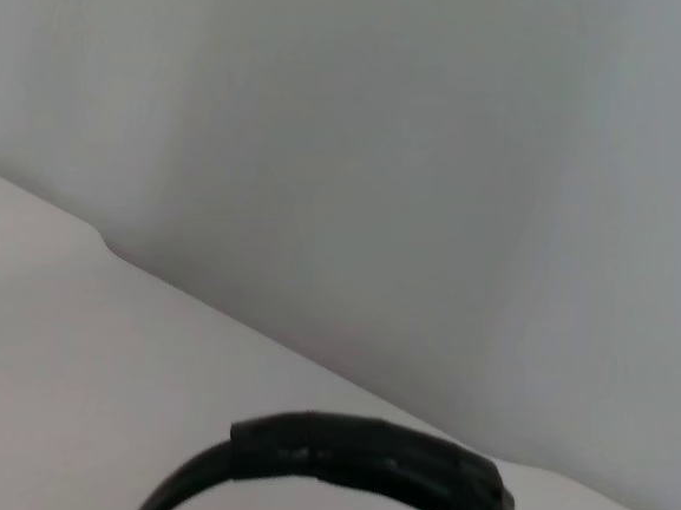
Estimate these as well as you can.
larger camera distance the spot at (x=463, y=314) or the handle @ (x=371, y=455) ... spot at (x=463, y=314)
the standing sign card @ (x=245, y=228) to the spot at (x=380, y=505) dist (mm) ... no standing sign card in this image
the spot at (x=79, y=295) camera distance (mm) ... 491
